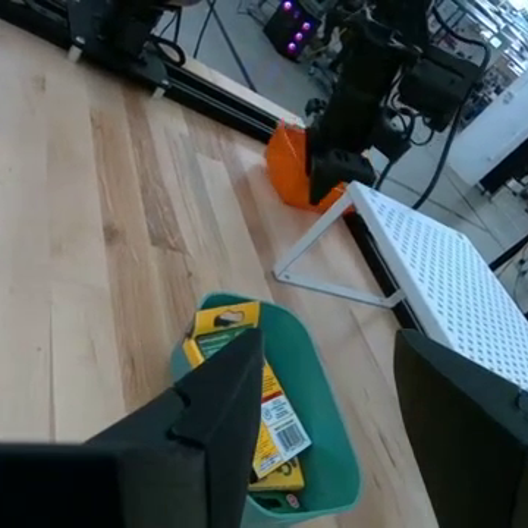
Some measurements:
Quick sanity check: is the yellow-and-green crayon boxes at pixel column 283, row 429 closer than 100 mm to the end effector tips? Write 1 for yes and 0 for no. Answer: 0
